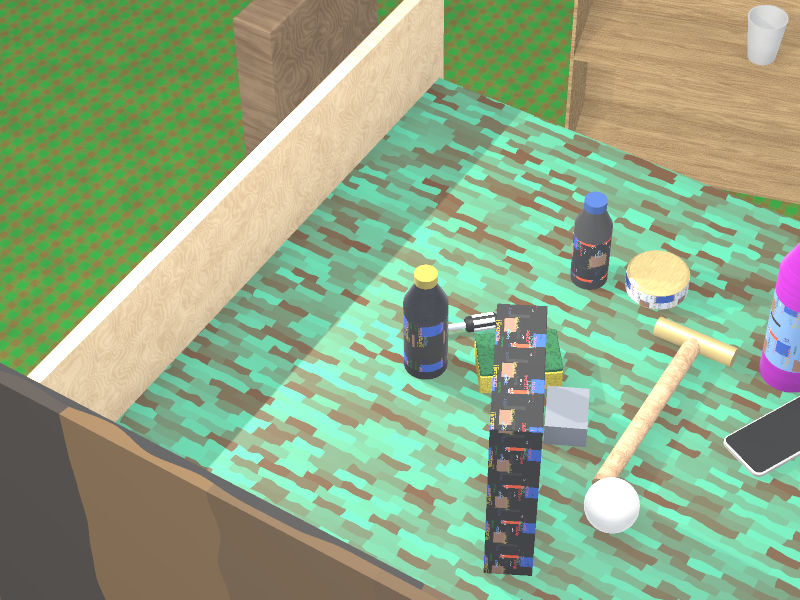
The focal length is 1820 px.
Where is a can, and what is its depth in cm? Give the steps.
Pixel: (657, 279)
Edges: (626, 274), (688, 285)
Span in the image = sqrt((688 - 626)^2 + (285 - 274)^2) = 63 px
Actual span: about 8.3 cm
Depth = focal length * actual span / span in the image = 1820 * 8.3 / 63 = 239.8 cm
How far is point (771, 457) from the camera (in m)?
2.26
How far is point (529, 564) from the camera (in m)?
2.13
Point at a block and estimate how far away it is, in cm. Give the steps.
Pixel: (566, 416)
Edges: (564, 444), (569, 387)
Span in the image = sqrt((569 - 564)^2 + (444 - 387)^2) = 57 px
Actual span: about 7.4 cm
Depth = focal length * actual span / span in the image = 1820 * 7.4 / 57 = 236.3 cm
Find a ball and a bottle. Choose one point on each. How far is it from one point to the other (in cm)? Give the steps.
Ball: at (611, 505), depth: about 214.6 cm
Bottle: at (592, 243), depth: about 239.9 cm
Difference in the image plane: about 31.7 cm
Depth difference = 239.9 - 214.6 = 25.3 cm
Distance = sqrt(difference in the image plane^2 + depth difference^2) = sqrt(31.7^2 + 25.3^2) = 40.6 cm
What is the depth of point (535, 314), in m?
2.07
